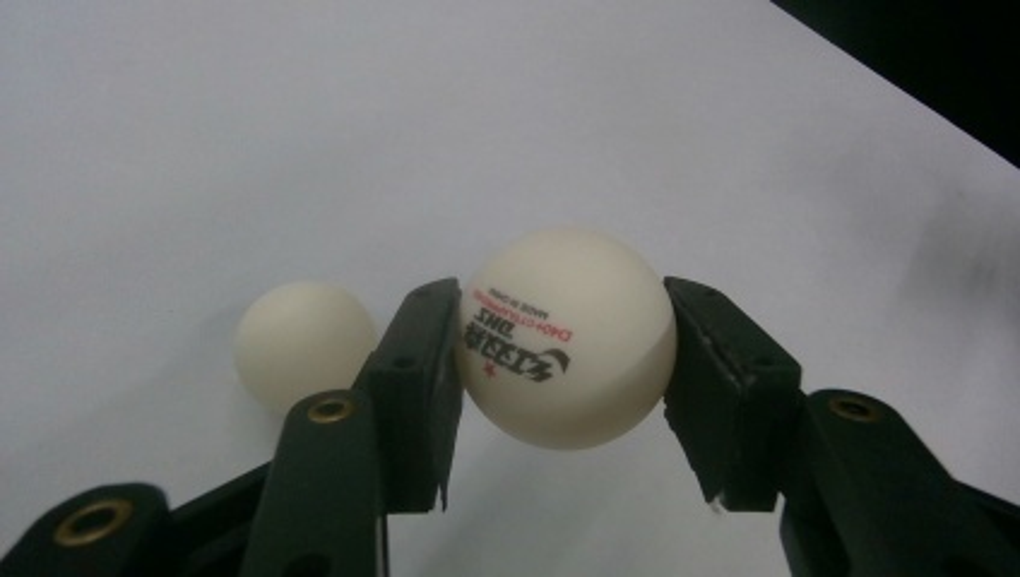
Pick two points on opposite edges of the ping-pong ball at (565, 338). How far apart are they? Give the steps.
Physical size ≈ 3.3 cm
Edges: (460, 338), (674, 338)
Size in pixels = 674 - 460 = 214 px
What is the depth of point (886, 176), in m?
0.329
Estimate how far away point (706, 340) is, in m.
0.079
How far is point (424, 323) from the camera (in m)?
0.085
